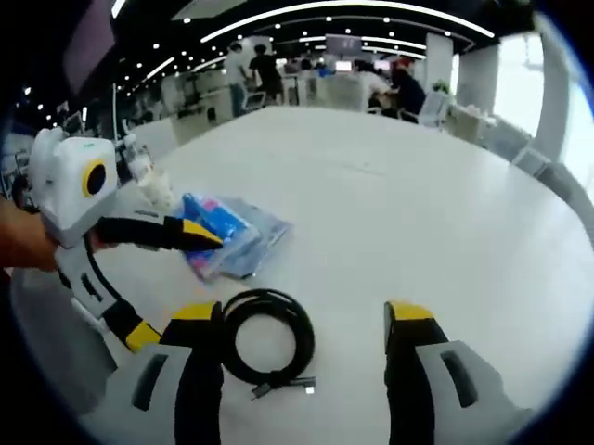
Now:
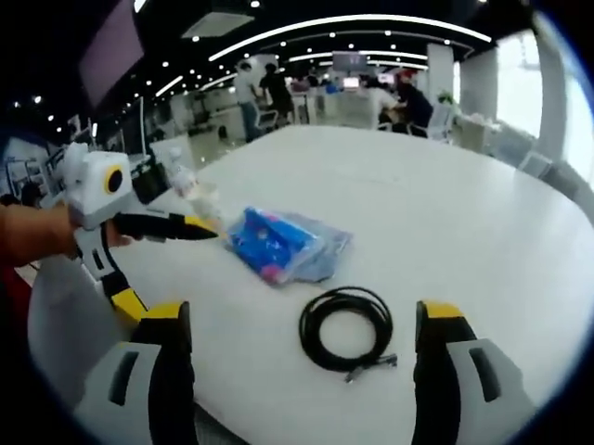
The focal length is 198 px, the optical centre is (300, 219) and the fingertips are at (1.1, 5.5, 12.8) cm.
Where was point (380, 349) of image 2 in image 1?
[300, 367]
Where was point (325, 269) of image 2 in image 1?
[251, 263]
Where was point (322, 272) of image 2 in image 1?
[248, 266]
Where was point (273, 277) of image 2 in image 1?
[199, 270]
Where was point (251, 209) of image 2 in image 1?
[187, 196]
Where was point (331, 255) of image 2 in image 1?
[263, 247]
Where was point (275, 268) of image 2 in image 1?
[200, 260]
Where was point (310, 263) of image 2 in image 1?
[239, 255]
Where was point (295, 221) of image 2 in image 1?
[234, 207]
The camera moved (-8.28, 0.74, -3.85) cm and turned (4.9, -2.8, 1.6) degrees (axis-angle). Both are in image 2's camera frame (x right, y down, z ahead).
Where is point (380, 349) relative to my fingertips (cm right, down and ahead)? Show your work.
Same point in image 1: (300, 367)
Lens distortion: too large to triangulate
Estimated depth ≈ 17.2 cm
Right of the camera ≈ 9.0 cm
Down from the camera ≈ 14.7 cm
Offset = (right, down, depth) - fingertips = (9.0, 14.7, 17.2) - (1.1, 5.5, 12.8) = (7.9, 9.2, 4.4) cm
If I closed now, would that point be between the fingertips? no
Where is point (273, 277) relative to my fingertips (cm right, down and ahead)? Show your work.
Same point in image 1: (199, 270)
Lens distortion: too large to triangulate
Estimated depth ≈ 26.5 cm
Right of the camera ≈ -3.8 cm
Down from the camera ≈ 8.2 cm
Offset = (right, down, depth) - fingertips = (-3.8, 8.2, 26.5) - (1.1, 5.5, 12.8) = (-4.9, 2.7, 13.7) cm
If I closed now, would that point be between the fingertips? no
